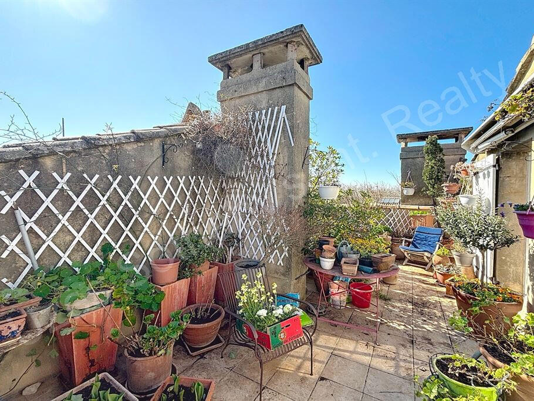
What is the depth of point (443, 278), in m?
4.234
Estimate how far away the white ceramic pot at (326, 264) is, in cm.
283.0
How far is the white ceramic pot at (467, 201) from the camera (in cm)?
433.6
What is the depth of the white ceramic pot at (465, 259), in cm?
395.3
